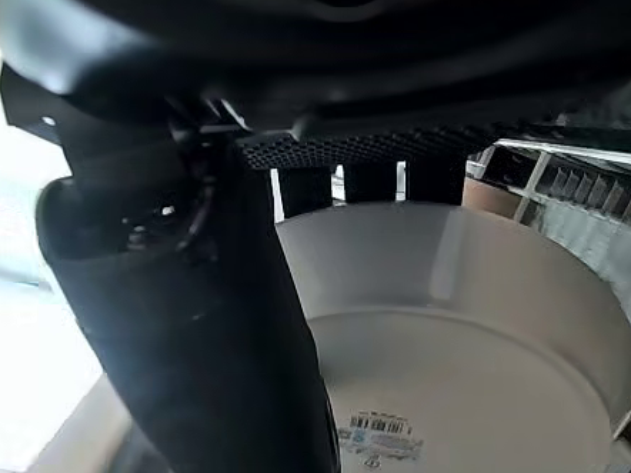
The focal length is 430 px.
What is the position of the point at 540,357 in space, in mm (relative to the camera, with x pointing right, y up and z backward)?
(59, -32, -112)

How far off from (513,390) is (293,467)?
0.222 feet

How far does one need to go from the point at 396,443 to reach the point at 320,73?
117mm

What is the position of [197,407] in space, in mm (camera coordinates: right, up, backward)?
(-20, -29, -71)

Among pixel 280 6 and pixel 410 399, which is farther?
pixel 410 399

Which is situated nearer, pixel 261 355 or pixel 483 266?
pixel 261 355

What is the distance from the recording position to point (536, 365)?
0.368 ft

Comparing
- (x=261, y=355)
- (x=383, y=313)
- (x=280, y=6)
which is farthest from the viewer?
(x=383, y=313)

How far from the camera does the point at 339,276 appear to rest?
11.0 cm

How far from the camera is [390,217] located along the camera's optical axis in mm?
118

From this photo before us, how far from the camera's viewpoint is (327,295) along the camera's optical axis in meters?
0.108

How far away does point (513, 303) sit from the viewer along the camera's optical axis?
0.113 meters

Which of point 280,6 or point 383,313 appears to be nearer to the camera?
point 280,6

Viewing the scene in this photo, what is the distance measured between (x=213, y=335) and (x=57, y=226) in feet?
0.092

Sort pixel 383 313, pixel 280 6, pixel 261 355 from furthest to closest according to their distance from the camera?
pixel 383 313 > pixel 261 355 > pixel 280 6

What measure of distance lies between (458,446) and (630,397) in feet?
0.176

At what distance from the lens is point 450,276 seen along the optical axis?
11.2 cm

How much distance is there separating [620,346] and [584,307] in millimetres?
19

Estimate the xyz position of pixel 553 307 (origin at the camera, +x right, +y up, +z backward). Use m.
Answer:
(0.065, -0.020, -0.117)

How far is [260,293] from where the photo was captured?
6.7cm

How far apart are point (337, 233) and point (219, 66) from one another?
71 millimetres

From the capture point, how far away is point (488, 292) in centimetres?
11.2

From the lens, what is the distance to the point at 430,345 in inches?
4.27
